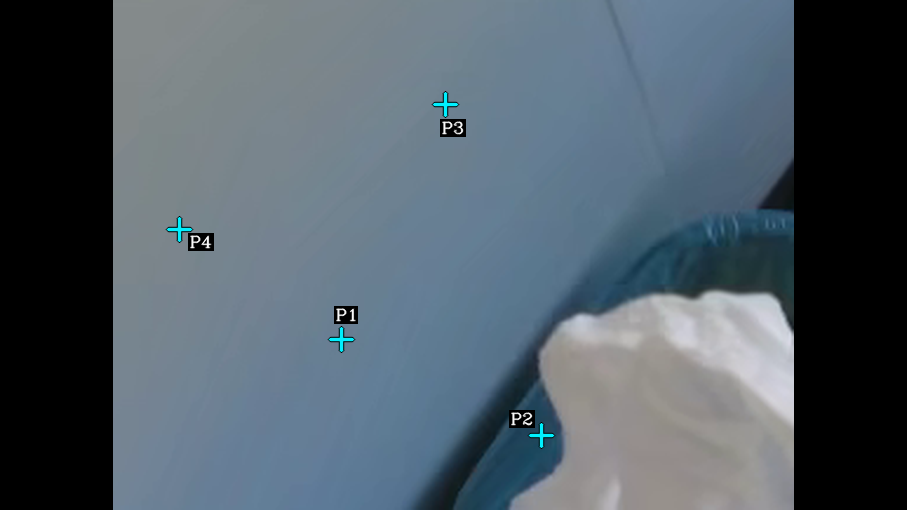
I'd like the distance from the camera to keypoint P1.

43.6 centimetres

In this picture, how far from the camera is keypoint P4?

32.5 centimetres

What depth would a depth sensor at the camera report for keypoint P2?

59.3 centimetres

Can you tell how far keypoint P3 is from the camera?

39.6 centimetres

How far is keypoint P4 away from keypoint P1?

11.8 centimetres

